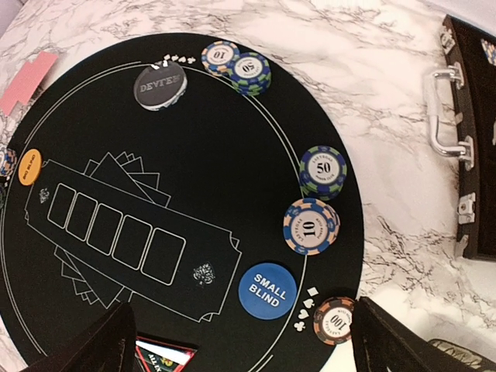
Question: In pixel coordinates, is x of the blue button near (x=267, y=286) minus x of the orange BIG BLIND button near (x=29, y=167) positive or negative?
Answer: Positive

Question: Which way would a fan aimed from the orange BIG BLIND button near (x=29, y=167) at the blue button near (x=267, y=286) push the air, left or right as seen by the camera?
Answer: Right

